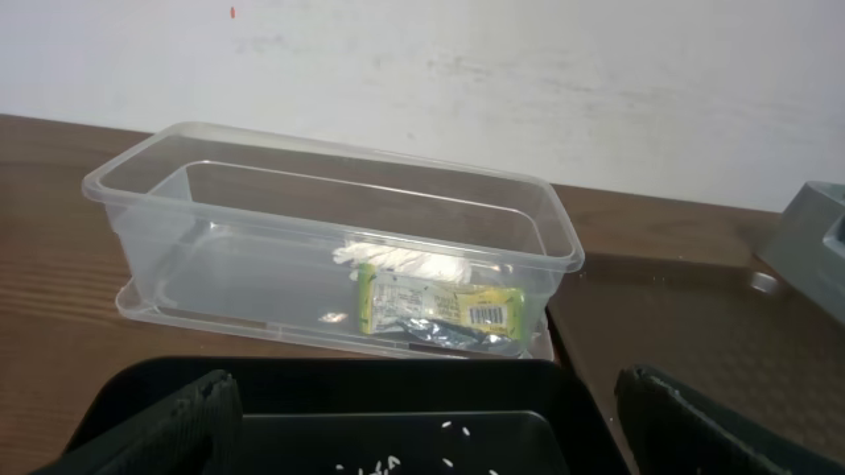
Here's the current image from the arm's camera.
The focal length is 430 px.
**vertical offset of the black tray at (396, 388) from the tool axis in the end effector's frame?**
13.2 centimeters down

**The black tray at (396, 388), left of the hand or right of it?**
Left

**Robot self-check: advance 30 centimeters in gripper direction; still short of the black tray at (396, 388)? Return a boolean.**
False

